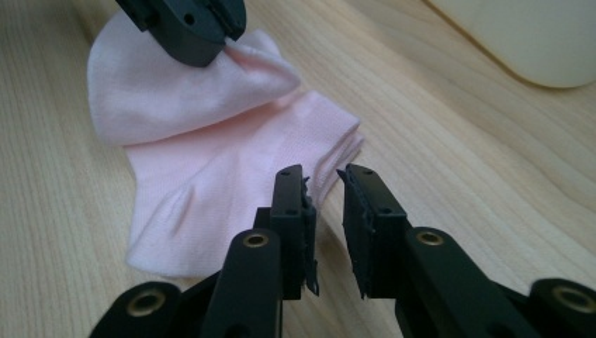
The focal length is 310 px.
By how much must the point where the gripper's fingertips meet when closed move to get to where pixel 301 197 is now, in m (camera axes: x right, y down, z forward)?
(-0.008, 0.000, -0.039)

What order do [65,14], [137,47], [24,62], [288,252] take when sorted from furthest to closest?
[65,14], [24,62], [137,47], [288,252]

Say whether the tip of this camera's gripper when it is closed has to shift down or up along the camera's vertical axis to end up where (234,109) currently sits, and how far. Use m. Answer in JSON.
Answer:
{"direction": "up", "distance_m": 0.028}

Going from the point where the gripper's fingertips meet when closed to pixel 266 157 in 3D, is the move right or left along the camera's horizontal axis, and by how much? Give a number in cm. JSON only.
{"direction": "left", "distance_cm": 2.0}

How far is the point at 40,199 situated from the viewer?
129mm

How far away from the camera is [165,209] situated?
0.10m

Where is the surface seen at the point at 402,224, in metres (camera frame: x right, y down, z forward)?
(0.022, 0.012, 0.064)

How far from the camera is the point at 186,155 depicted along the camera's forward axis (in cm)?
11.7

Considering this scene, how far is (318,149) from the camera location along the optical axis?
0.11m

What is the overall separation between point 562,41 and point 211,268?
0.548ft

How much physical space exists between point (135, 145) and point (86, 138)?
37 millimetres

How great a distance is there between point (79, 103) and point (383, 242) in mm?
165

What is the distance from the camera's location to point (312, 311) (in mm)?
105

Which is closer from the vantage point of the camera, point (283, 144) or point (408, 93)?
point (283, 144)

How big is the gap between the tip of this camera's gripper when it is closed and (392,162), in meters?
0.04

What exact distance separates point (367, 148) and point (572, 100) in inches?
4.15

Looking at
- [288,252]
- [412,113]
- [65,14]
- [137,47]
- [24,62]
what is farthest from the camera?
[65,14]

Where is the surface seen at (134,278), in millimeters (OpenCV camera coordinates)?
(-61, 41, 113)

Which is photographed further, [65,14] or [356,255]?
[65,14]

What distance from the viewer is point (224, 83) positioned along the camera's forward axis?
0.11 metres

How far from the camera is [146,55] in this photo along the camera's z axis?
0.11m

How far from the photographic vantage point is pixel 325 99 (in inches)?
4.91

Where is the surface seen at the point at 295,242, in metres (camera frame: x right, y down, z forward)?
(0.000, 0.016, 0.065)

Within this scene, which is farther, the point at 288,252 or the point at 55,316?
the point at 55,316

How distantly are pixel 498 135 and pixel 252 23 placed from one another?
145 millimetres

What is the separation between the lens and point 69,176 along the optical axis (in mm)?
134

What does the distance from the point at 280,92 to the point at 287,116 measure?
0.047ft
